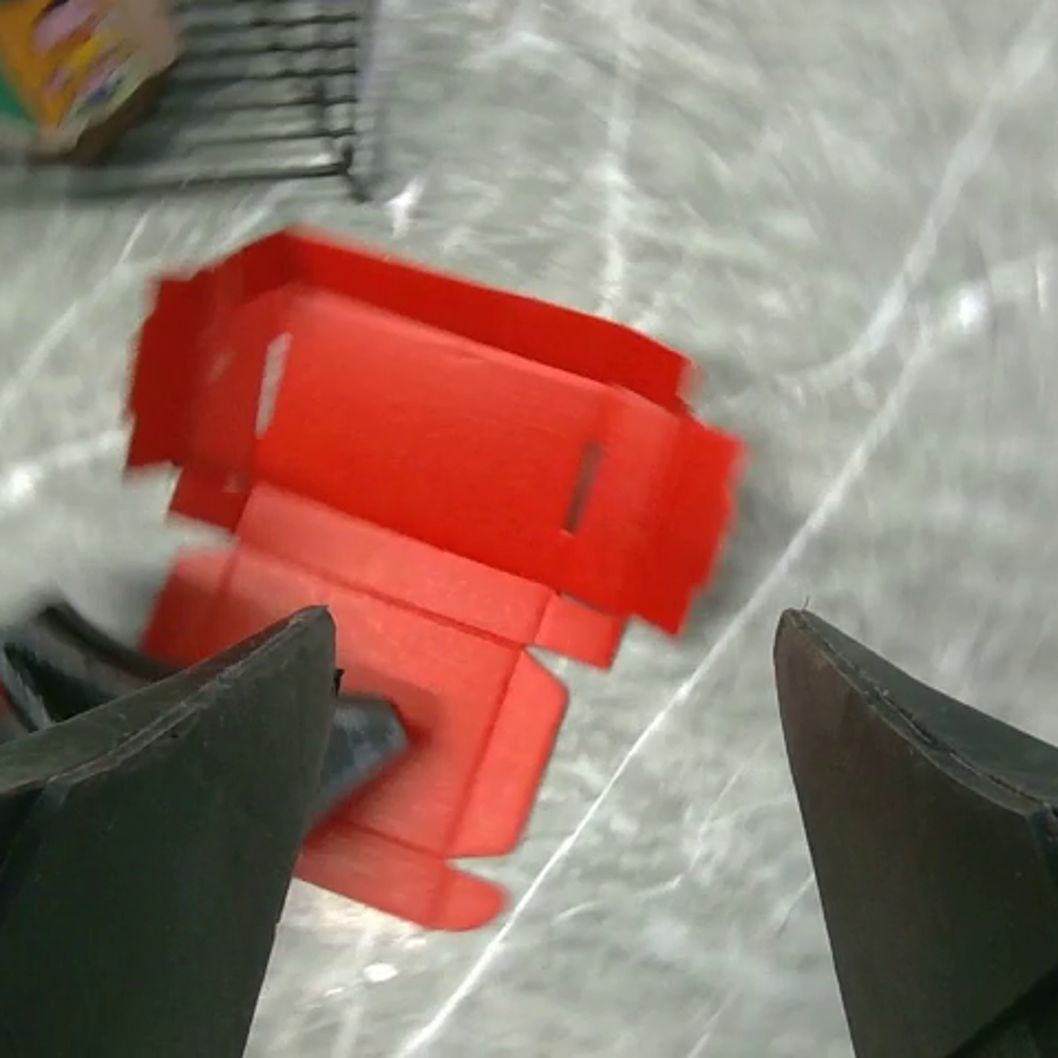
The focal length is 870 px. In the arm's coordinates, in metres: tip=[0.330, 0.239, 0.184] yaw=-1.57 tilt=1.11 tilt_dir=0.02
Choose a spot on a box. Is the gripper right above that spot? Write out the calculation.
Box: at (45, 76)
Where the gripper would land: (593, 684)
Gap right in the picture ≈ -0.195 m
Gap up in the picture ≈ 0.212 m
Picture right, in the arm's axes = (cos(yaw), sin(yaw)) = (cos(-1.57), sin(-1.57)) = (0.001, -1.000)
Picture up, in the arm's axes = (-sin(yaw), cos(yaw)) = (1.000, 0.001)
Move = gap right × picture right + gap up × picture up = -0.195 × (0.001, -1.000) + 0.212 × (1.000, 0.001) = (0.212, 0.195) m
Goal = tip + move = (0.330, 0.239) + (0.212, 0.195) = (0.542, 0.434) m
Distance to move = √(0.212² + 0.195²) = 0.288 m
Lined up (within 0.02 m)? 0.288 ≥ 0.02, so no
